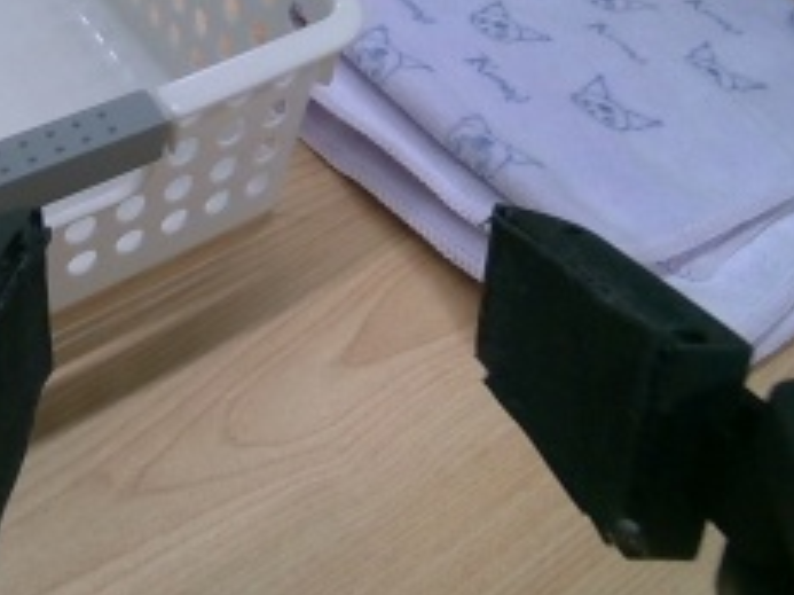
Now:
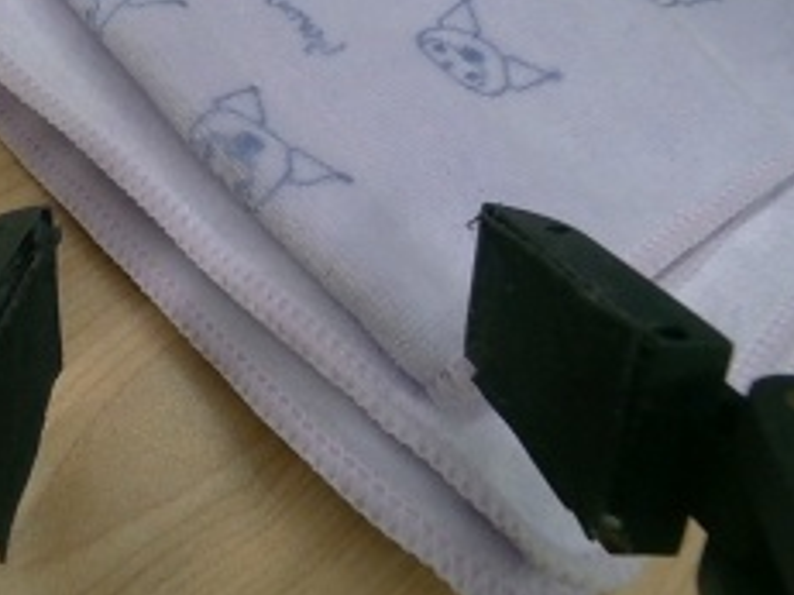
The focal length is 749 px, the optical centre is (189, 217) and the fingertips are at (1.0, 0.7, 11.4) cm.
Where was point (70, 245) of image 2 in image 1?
[354, 206]
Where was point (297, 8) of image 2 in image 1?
[497, 76]
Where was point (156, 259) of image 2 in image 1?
[420, 209]
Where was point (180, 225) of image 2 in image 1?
[440, 186]
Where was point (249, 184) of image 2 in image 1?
[486, 162]
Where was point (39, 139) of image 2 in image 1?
[338, 143]
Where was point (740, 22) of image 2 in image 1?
[778, 102]
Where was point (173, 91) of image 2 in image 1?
[434, 114]
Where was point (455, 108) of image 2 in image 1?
[599, 135]
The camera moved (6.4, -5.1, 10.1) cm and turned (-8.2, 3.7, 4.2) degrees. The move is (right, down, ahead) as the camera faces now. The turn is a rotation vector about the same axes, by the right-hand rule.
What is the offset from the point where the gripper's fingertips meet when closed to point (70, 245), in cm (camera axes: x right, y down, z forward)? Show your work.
Same point in image 1: (354, 206)
Lens distortion: small
Without the rotation = (354, 206) rotated by (8.2, -3.7, -4.2) degrees = (301, 88)
Disparity in x = 301 - 70 = 231 px
Pixels from centre = 301 - 189 = 112 px
Depth = (focal length × move right - pixels from centre × move ahead) / disparity = (749 × 6.4 - 112 × 10.1) / 231 = (4793.6 - 1131.2) / 231 = 3662.4 / 231 = 15.9 cm
Right of the camera = (x - centre x) × depth / focal length = (70 - 189) × 15.9 / 749 = -2.5 cm
Down from the camera = (y - centre y) × depth / focal length = (245 - 217) × 15.9 / 749 = 0.6 cm
Offset = (right, down, depth) - fingertips = (-2.5, 0.6, 15.9) - (1.0, 0.7, 11.4) = (-3.5, -0.1, 4.5) cm
If I closed now, would that point be between the fingertips? no
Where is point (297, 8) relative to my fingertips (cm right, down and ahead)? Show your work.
Same point in image 1: (497, 76)
Lens distortion: small
Without the rotation = (497, 76) rotated by (8.2, -3.7, -4.2) degrees = (438, -55)
Disparity in x = 438 - 297 = 141 px
Pixels from centre = 438 - 189 = 249 px
Depth = (focal length × move right - pixels from centre × move ahead) / disparity = (749 × 6.4 - 249 × 10.1) / 141 = (4793.6 - 2514.9) / 141 = 2278.7 / 141 = 16.2 cm
Right of the camera = (x - centre x) × depth / focal length = (297 - 189) × 16.2 / 749 = 2.3 cm
Down from the camera = (y - centre y) × depth / focal length = (8 - 217) × 16.2 / 749 = -4.5 cm
Offset = (right, down, depth) - fingertips = (2.3, -4.5, 16.2) - (1.0, 0.7, 11.4) = (1.3, -5.2, 4.8) cm
If I closed now, would that point be between the fingertips? no
